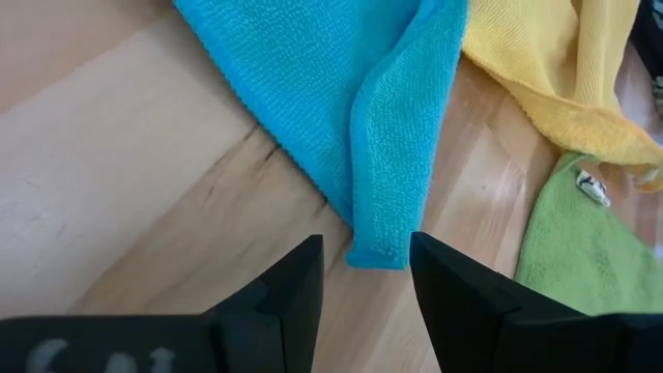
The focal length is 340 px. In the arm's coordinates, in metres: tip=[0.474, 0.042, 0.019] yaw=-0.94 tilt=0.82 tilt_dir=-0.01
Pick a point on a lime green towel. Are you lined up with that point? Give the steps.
Lime green towel: at (587, 264)
Where the gripper would land if lowered vertically: (337, 252)
Gap right in the image ≈ 0.193 m
Gap up in the image ≈ 0.000 m
Image right, in the arm's axes = (cos(yaw), sin(yaw)) = (cos(-0.94), sin(-0.94)) = (0.590, -0.808)
Image up, in the arm's axes = (-sin(yaw), cos(yaw)) = (0.808, 0.590)
Move = gap right · image right + gap up · image up = 0.193 · (0.590, -0.808) + 0.000 · (0.808, 0.590) = (0.114, -0.156) m
Goal = tip + move = (0.474, 0.042) + (0.114, -0.156) = (0.588, -0.114) m
Length of the move = √(0.114² + (-0.156)²) = 0.193 m
Lined up (within 0.02 m)? 0.193 ≥ 0.02, so no
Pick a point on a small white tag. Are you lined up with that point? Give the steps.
Small white tag: at (591, 185)
Where the gripper would land if lowered vertically: (337, 252)
Gap right in the image ≈ 0.200 m
Gap up in the image ≈ 0.053 m
Image right, in the arm's axes = (cos(yaw), sin(yaw)) = (cos(-0.94), sin(-0.94)) = (0.590, -0.808)
Image up, in the arm's axes = (-sin(yaw), cos(yaw)) = (0.808, 0.590)
Move = gap right · image right + gap up · image up = 0.200 · (0.590, -0.808) + 0.053 · (0.808, 0.590) = (0.161, -0.130) m
Goal = tip + move = (0.474, 0.042) + (0.161, -0.130) = (0.635, -0.088) m
Length of the move = √(0.161² + (-0.130)²) = 0.207 m
Lined up (within 0.02 m)? 0.207 ≥ 0.02, so no
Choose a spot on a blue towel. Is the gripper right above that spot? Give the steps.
Blue towel: at (337, 66)
Where the gripper would land if lowered vertically: (337, 252)
Gap right in the image ≈ -0.007 m
Gap up in the image ≈ 0.071 m
Image right, in the arm's axes = (cos(yaw), sin(yaw)) = (cos(-0.94), sin(-0.94)) = (0.590, -0.808)
Image up, in the arm's axes = (-sin(yaw), cos(yaw)) = (0.808, 0.590)
Move = gap right · image right + gap up · image up = -0.007 · (0.590, -0.808) + 0.071 · (0.808, 0.590) = (0.053, 0.048) m
Goal = tip + move = (0.474, 0.042) + (0.053, 0.048) = (0.527, 0.090) m
Length of the move = √(0.053² + 0.048²) = 0.072 m
Lined up (within 0.02 m)? 0.072 ≥ 0.02, so no
